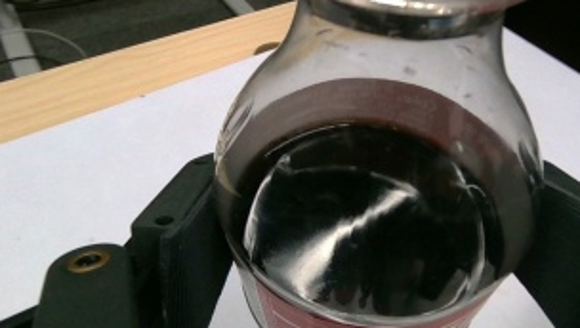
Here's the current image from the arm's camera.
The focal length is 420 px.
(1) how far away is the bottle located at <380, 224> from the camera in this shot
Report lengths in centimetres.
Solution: Approximately 6.6 centimetres
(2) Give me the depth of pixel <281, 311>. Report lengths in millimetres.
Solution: Approximately 77 millimetres
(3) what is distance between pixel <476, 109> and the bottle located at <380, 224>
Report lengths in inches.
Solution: Approximately 0.9 inches
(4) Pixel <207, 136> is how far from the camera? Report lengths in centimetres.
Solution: Approximately 32.7 centimetres
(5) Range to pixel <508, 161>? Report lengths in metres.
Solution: Approximately 0.069 metres
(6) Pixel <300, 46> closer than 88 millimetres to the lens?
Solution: Yes
